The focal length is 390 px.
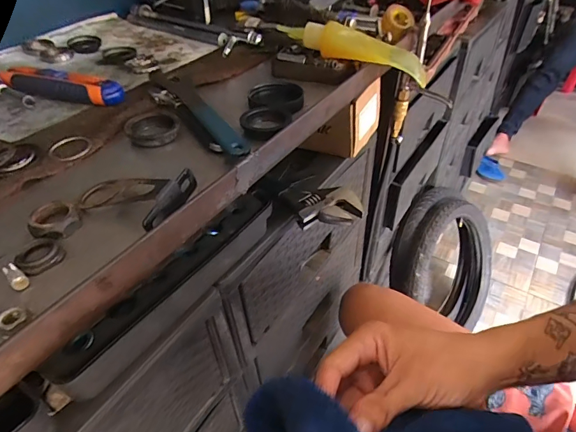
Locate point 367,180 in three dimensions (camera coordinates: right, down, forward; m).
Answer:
(0.133, -0.056, 0.641)

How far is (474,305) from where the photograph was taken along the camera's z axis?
121.2 centimetres

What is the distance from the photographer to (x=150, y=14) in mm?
604

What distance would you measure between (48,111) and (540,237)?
1661mm

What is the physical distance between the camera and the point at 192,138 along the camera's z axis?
1.187ft

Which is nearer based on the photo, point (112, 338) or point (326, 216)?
point (112, 338)

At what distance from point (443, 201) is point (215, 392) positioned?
81.0 centimetres

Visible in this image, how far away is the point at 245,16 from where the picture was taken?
608 millimetres

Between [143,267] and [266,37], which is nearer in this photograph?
[143,267]

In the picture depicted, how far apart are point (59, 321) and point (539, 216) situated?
5.925 feet

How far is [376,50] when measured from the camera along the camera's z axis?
1.484ft

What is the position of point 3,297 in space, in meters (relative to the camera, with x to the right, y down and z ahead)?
(-0.167, 0.049, 0.238)

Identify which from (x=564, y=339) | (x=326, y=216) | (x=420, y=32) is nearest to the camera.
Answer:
(x=564, y=339)

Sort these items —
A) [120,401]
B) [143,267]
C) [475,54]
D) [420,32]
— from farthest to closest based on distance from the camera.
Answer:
[475,54] → [420,32] → [120,401] → [143,267]

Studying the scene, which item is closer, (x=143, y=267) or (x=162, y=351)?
(x=143, y=267)

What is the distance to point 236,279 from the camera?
0.410 meters

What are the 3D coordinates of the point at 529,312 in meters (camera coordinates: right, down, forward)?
(0.795, 0.318, 1.223)

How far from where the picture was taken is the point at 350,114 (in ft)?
1.607

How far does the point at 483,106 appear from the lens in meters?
1.448

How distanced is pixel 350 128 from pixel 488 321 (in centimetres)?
98.6

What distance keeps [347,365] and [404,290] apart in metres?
0.763

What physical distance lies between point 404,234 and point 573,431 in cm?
60.1

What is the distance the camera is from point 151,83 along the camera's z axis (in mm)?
428
